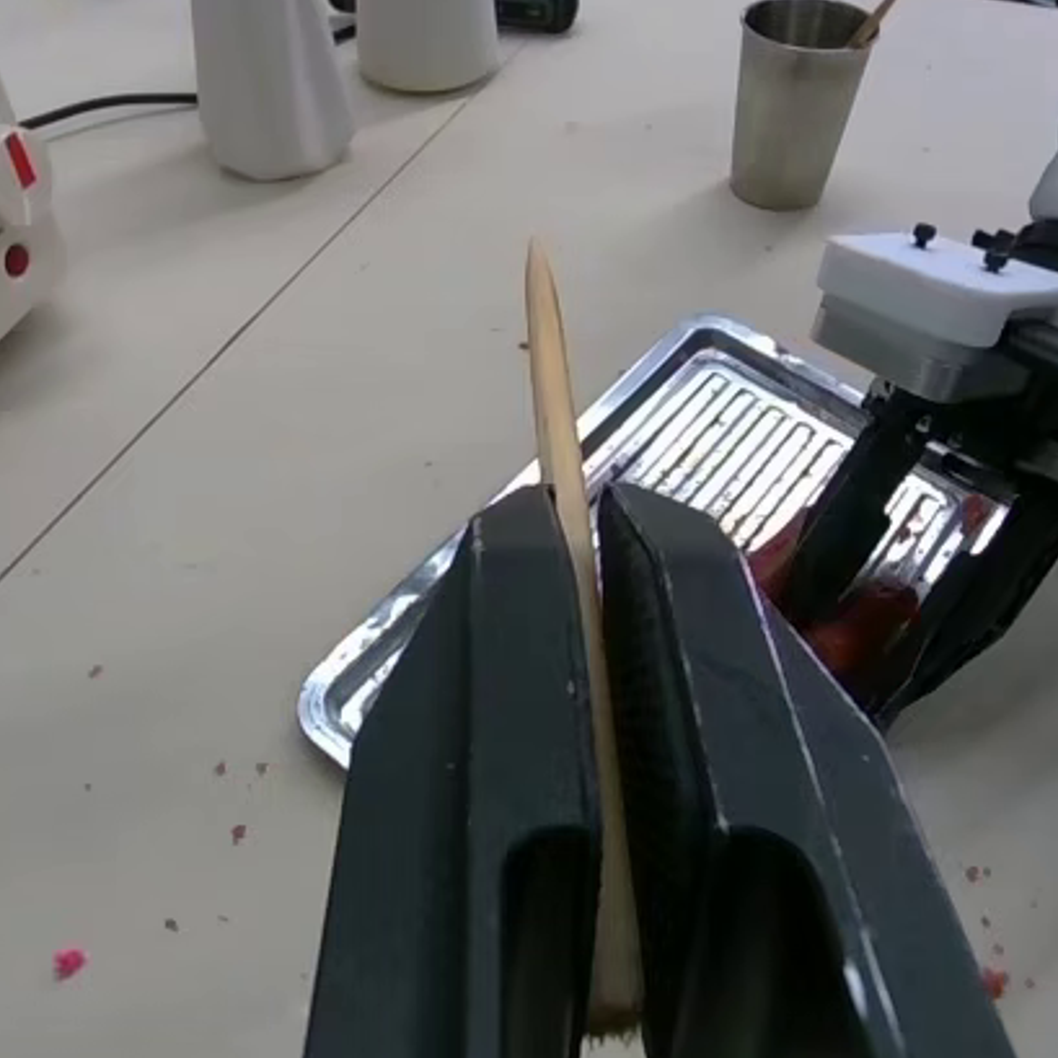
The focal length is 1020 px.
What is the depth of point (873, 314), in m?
0.24
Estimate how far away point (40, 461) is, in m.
0.38
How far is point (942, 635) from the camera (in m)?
0.27
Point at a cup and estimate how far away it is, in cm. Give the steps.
Position in the image: (798, 76)
Opposite edges: (739, 99), (850, 108)
Apparent size = √((850 - 739)² + (108 - 99)²) = 111 px
True size ≈ 4.9 cm
Distance from the camera = focal length × true size / apparent size = 1020 × 4.9 / 111 = 45.0 cm
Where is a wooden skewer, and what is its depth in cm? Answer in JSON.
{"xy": [619, 984], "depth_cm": 6.7}
